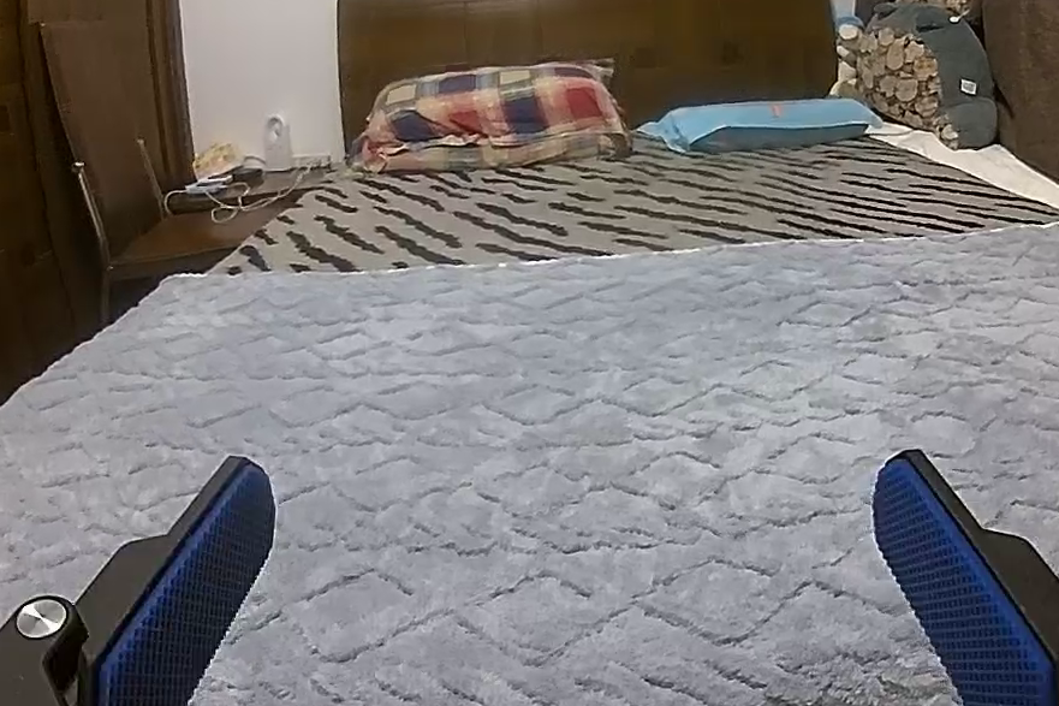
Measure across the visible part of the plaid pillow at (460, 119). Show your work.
Physical size ≈ 62.9 cm
Edge pixels: (363, 127), (621, 106)
Apparent size = √((621 - 363)² + (127 - 106)²) = 259 px
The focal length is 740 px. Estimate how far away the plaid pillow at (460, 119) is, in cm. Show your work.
Depth = focal length × physical size / apparent size = 740 × 62.9 / 259 = 179.7 cm
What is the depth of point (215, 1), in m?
2.008
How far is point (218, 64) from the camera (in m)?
2.060
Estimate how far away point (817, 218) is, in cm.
113.7
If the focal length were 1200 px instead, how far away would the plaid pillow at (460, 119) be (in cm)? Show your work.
Depth = focal length × physical size / apparent size = 1200 × 62.9 / 259 = 291.4 cm
